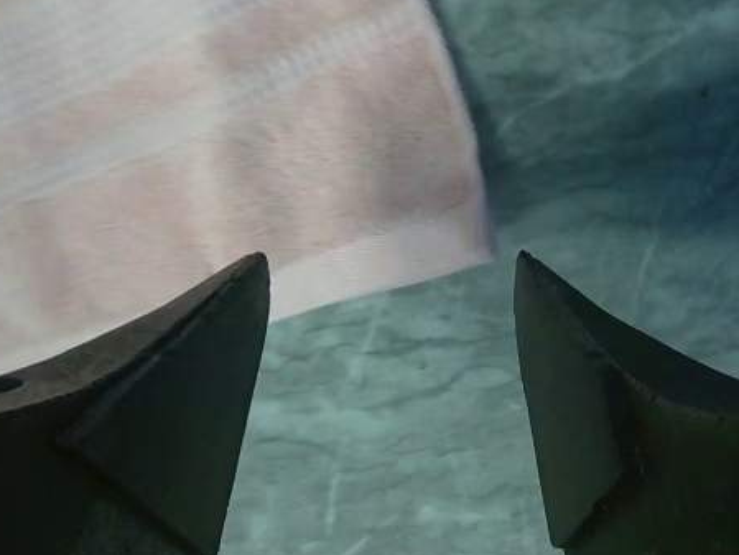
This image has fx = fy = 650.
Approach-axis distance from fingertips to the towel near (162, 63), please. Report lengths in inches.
2.4 in
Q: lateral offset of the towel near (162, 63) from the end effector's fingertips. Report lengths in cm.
left: 6.5 cm
